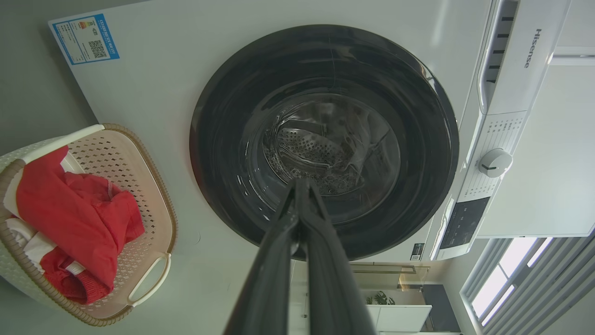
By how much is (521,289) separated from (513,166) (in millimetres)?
2313

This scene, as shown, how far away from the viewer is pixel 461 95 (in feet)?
1.226

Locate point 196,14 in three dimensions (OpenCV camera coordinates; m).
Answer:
(-0.159, -0.257, 0.343)

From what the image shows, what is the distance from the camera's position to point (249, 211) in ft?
1.692

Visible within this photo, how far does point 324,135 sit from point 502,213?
493 mm

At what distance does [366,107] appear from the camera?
391mm

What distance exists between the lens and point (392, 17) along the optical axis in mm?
323

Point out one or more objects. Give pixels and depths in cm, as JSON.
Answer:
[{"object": "basket", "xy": [139, 185], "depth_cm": 45.1}]

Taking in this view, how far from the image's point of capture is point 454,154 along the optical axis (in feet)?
1.241

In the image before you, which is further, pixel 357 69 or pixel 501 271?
pixel 501 271

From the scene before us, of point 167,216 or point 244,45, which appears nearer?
point 244,45

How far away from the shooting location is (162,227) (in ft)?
1.611

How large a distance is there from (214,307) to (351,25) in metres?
1.141

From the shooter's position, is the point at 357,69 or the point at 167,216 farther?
the point at 167,216

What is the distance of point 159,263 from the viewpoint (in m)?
0.471

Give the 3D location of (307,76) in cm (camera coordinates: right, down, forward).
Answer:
(1.4, -16.8, 36.9)

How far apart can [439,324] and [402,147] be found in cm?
362.2

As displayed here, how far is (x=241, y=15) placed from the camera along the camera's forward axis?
1.114ft
